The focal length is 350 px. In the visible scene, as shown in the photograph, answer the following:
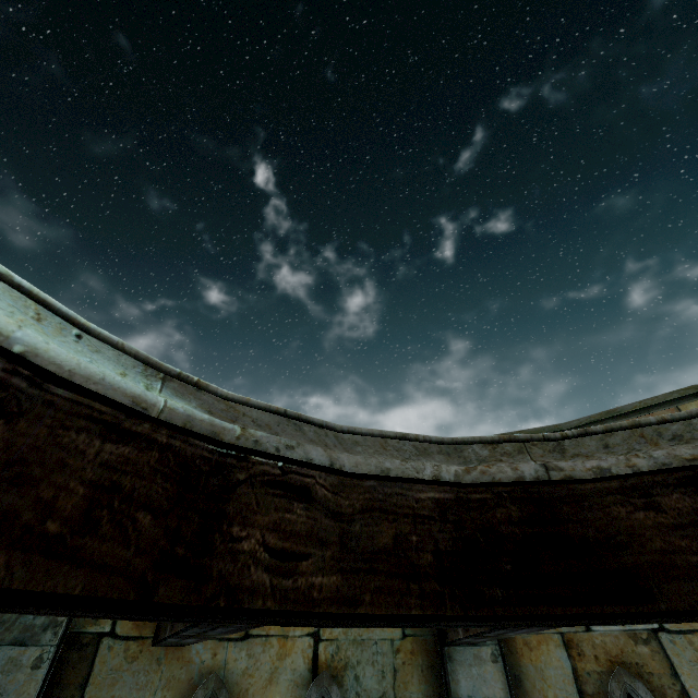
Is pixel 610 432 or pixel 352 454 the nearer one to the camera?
pixel 352 454

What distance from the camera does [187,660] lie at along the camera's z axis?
281 cm

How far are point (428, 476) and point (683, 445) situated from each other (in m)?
1.00

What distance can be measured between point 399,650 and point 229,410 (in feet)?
10.9

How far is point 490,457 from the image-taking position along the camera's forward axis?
1.51 m

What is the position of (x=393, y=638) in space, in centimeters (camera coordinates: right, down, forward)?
(41, 270, 325)

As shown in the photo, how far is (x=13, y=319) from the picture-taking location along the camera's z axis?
2.85 feet

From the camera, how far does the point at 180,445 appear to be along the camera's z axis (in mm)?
1021

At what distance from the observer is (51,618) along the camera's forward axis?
245 centimetres

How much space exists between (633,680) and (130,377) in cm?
429

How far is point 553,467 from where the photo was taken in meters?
1.37

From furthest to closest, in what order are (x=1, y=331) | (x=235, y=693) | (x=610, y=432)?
(x=235, y=693)
(x=610, y=432)
(x=1, y=331)

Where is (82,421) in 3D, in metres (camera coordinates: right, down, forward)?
(-0.66, 0.18, 0.86)

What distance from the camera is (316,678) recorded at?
117 inches

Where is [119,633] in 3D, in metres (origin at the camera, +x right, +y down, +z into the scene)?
(-1.78, 2.20, 2.71)

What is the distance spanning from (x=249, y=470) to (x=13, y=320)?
2.41 ft

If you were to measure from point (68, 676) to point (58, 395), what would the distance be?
2.97m

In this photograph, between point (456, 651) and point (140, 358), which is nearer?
point (140, 358)

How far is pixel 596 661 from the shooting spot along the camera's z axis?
2.97 meters

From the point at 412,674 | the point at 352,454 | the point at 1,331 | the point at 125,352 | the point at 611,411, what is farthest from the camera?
the point at 611,411

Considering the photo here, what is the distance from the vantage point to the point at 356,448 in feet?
4.73

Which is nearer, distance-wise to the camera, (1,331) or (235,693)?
(1,331)

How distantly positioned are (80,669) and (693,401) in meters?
5.87
